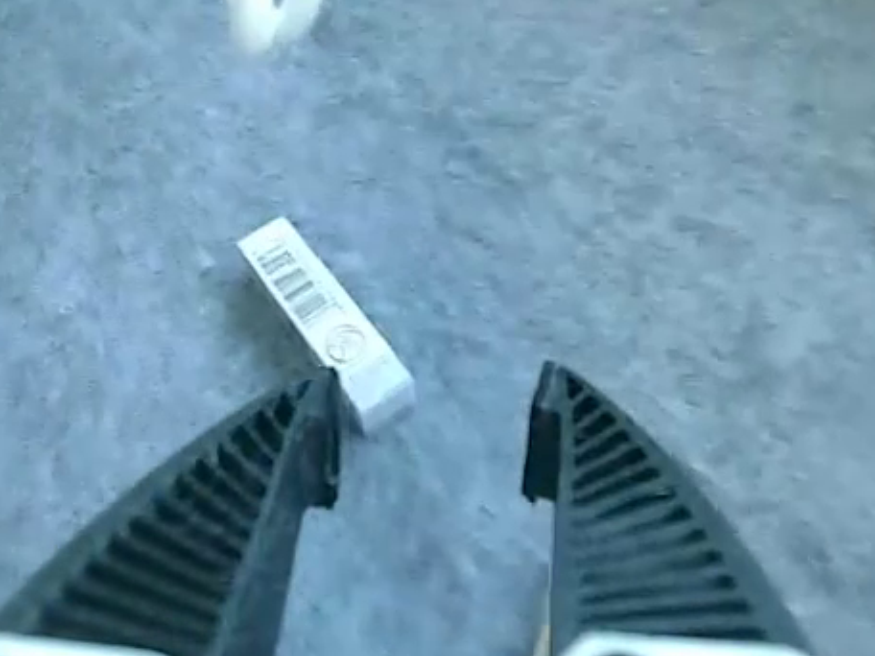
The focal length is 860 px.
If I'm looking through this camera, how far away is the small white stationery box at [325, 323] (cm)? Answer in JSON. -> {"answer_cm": 21.5}
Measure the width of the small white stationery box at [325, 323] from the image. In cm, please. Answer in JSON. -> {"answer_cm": 1.5}
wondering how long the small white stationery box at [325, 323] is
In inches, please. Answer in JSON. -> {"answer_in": 2.4}
